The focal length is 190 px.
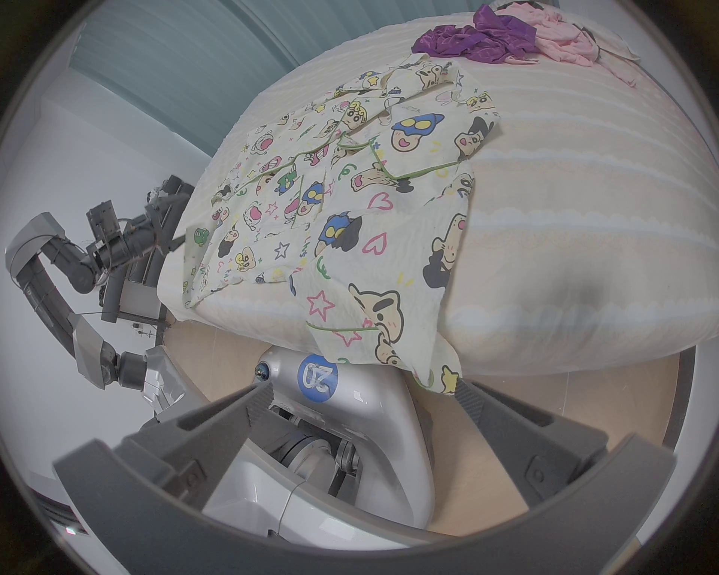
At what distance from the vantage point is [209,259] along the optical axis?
311mm

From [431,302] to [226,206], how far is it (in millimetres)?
407

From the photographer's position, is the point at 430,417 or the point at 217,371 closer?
the point at 430,417

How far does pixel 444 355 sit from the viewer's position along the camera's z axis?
0.119 m

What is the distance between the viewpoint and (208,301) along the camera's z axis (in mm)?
290

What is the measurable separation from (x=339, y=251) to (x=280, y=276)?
3.16 inches

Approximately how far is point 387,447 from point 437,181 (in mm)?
383

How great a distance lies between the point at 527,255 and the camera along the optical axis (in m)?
0.111

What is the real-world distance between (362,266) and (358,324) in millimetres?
48

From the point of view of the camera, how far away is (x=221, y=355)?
0.953 metres

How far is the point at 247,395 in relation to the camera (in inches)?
2.73

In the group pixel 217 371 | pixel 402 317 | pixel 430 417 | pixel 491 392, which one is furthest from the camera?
pixel 217 371

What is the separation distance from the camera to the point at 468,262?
129 mm

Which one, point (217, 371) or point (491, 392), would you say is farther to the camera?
point (217, 371)

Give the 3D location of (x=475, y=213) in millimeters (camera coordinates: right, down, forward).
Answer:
(92, -60, 133)

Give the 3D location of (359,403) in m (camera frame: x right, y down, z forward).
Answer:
(0.001, 0.195, 0.302)

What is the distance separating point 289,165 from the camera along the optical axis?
266 mm

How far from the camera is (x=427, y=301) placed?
0.388ft

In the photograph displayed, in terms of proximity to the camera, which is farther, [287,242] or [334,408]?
[334,408]

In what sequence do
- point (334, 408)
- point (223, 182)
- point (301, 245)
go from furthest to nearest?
point (223, 182)
point (334, 408)
point (301, 245)

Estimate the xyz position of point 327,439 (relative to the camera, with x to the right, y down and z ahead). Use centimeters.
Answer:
(-5.9, 28.7, 31.0)

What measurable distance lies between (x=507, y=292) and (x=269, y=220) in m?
0.283

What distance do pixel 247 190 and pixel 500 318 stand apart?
410mm
